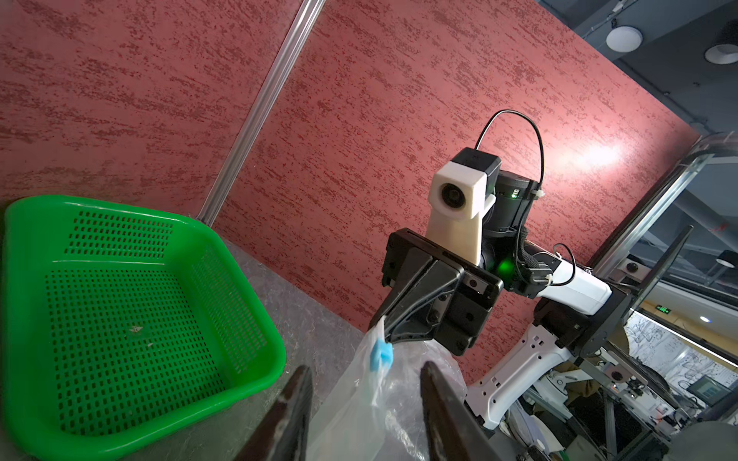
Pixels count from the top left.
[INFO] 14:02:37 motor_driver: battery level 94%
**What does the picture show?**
A robot arm's gripper holds a clear plastic bag with a blue part near a green plastic basket, with reddish panels behind.

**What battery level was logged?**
The logged battery level was 94%.

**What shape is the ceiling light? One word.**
Round

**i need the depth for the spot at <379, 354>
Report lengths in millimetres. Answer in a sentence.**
That's 134 mm.

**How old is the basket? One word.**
Unknown

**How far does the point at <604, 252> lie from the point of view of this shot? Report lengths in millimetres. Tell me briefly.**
Roughly 731 mm.

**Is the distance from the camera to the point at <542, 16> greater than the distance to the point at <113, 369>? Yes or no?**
yes

